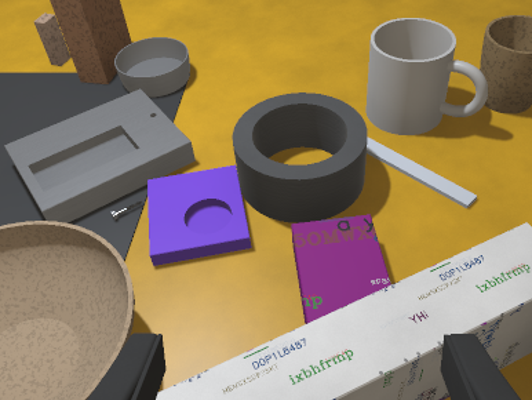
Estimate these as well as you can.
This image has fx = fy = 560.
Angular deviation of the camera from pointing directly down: 44 degrees
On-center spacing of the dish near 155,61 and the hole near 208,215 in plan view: 22 centimeters
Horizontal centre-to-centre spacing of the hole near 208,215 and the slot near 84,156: 13 centimeters
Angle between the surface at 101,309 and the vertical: 53 degrees
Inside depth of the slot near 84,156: 1 centimeter
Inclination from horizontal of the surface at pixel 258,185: 90 degrees
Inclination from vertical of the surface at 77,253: 34 degrees
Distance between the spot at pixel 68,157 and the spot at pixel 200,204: 13 centimeters
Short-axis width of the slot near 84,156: 4 centimeters
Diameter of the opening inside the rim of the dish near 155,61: 7 centimeters
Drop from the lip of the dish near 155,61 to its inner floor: 2 centimeters
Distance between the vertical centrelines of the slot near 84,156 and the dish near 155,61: 15 centimeters
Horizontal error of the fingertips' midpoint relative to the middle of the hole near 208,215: 22 centimeters
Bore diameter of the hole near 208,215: 4 centimeters
